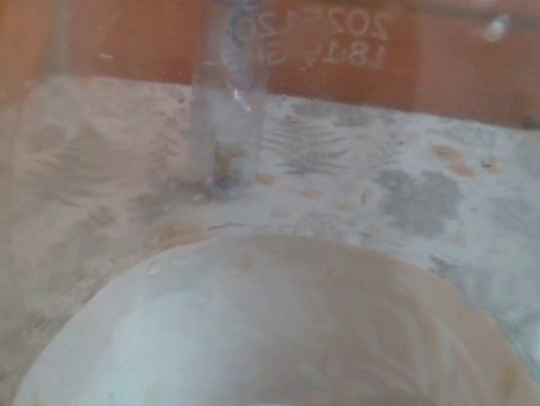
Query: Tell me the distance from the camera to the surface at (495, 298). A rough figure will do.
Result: 0.32 m
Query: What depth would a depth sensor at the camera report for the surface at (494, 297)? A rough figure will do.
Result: 0.32 m
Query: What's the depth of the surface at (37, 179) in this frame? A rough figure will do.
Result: 0.38 m
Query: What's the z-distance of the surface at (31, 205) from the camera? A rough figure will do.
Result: 0.35 m
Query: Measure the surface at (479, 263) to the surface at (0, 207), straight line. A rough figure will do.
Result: 0.36 m
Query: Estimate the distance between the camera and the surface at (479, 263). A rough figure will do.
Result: 0.35 m
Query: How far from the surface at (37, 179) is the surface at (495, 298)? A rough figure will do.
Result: 0.36 m
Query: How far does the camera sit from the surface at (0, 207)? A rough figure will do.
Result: 0.35 m
